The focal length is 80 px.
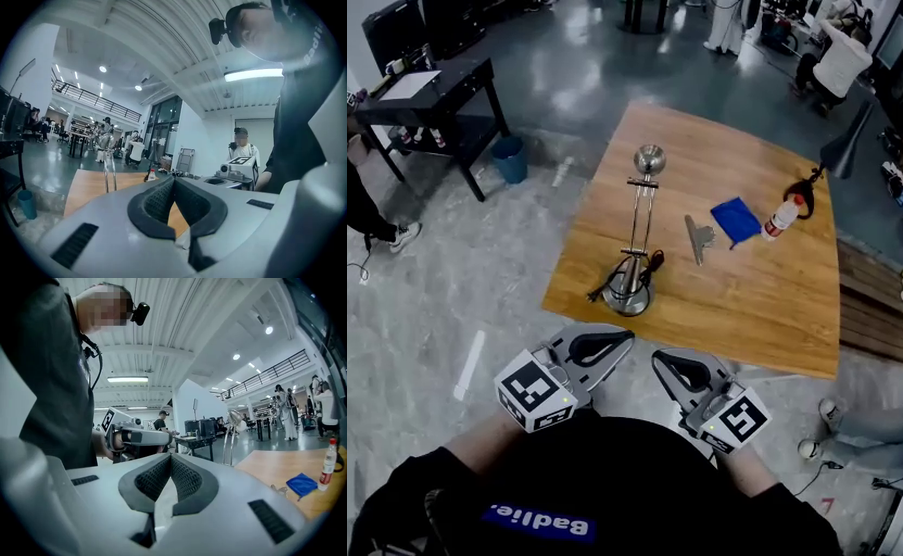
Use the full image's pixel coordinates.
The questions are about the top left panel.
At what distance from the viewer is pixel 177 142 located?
12.059ft

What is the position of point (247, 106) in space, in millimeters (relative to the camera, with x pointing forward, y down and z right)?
(2050, -1039, 2397)

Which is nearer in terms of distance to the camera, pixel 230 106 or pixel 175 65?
pixel 175 65

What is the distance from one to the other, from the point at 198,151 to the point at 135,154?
2.254 m

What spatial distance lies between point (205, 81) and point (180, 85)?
0.597 metres

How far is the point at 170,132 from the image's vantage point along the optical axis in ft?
15.319

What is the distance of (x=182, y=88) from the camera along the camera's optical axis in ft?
6.151

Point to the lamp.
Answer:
(109, 166)

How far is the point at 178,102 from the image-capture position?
4904 mm

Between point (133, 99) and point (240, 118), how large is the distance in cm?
743.7

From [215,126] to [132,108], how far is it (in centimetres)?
650.1

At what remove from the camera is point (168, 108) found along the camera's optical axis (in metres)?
5.328

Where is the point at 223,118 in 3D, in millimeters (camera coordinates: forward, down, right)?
(2605, -703, 1774)

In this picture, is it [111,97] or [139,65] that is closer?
[139,65]

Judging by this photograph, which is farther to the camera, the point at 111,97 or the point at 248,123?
the point at 111,97

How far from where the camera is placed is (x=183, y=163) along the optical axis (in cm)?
312.3

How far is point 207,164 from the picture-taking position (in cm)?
260.9

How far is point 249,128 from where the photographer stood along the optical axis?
2.080 meters
